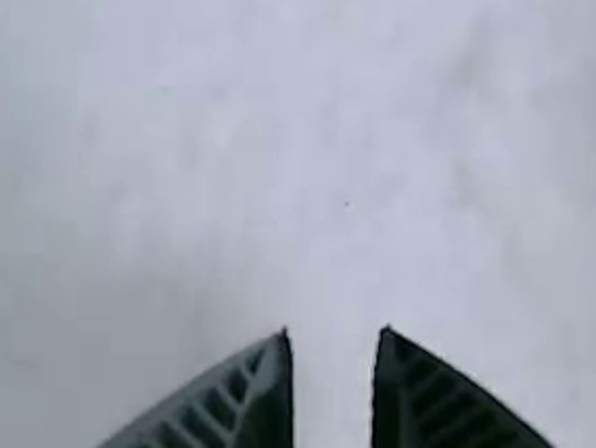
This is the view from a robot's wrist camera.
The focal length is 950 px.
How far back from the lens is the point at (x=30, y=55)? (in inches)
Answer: roughly 7.6 inches
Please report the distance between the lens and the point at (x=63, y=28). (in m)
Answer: roughly 0.192 metres
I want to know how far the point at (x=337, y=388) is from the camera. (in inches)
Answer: roughly 6.8 inches
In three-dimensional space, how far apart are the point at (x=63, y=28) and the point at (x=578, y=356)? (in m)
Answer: roughly 0.118 metres
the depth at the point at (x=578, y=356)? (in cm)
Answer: roughly 16.8 centimetres
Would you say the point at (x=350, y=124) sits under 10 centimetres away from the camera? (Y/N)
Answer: N
